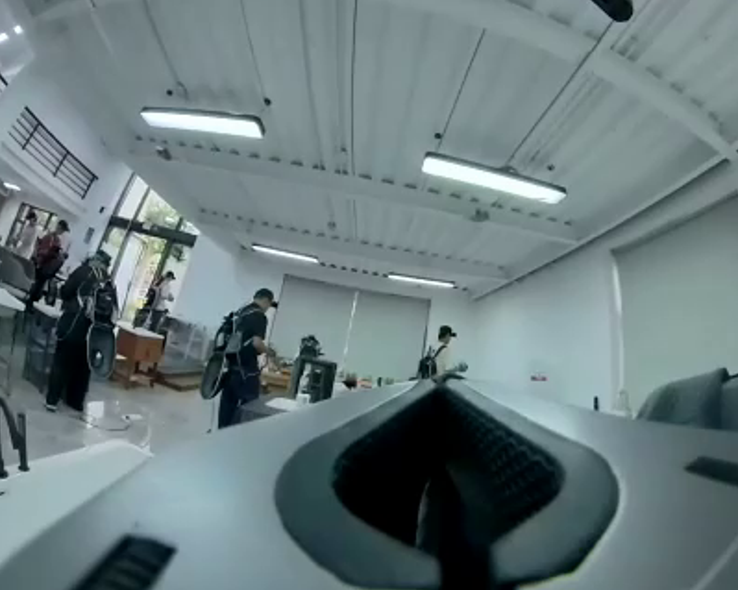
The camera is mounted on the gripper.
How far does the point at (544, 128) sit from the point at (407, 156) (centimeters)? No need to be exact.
I'd say 118 centimeters.
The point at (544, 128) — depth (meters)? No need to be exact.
It's about 1.52 meters away.
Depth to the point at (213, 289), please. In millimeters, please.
About 5559 millimeters.
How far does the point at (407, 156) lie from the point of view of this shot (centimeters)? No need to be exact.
The camera is 225 centimeters from the point at (407, 156).
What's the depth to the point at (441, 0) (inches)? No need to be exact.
It's about 32 inches away.
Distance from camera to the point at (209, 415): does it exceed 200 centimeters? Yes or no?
Yes
